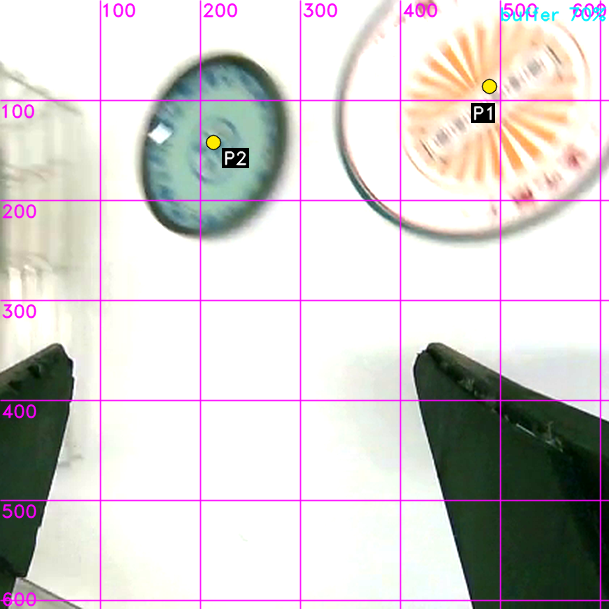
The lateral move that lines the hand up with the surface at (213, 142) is 1.8 cm left.
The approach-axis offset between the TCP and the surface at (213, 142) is 31.1 cm.
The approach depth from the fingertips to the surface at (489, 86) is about 23.0 cm.
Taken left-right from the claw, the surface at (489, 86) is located 15.6 cm right.
